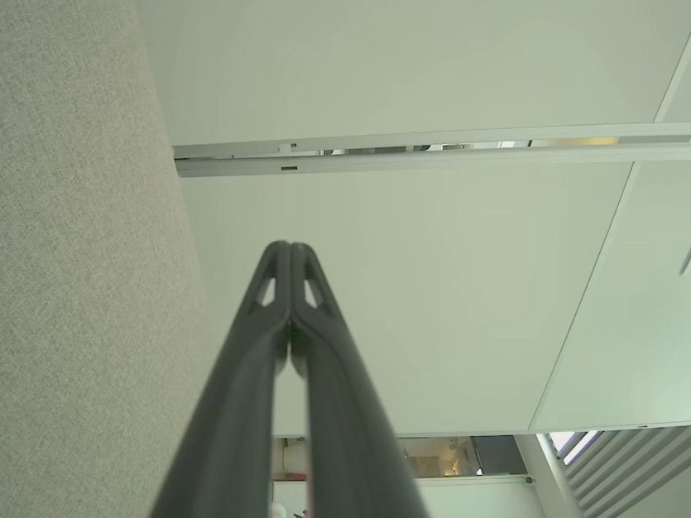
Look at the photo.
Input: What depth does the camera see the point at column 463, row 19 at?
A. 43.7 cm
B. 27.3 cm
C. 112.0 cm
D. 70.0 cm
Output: D
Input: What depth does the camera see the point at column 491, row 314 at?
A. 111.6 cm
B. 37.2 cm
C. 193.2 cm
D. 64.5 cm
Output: A
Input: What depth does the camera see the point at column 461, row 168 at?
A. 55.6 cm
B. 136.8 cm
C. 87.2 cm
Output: C
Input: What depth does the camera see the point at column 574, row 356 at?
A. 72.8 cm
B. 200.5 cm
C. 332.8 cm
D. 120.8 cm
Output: D
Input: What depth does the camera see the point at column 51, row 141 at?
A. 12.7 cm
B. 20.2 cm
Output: B
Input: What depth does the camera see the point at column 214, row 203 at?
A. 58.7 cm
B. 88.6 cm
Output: B
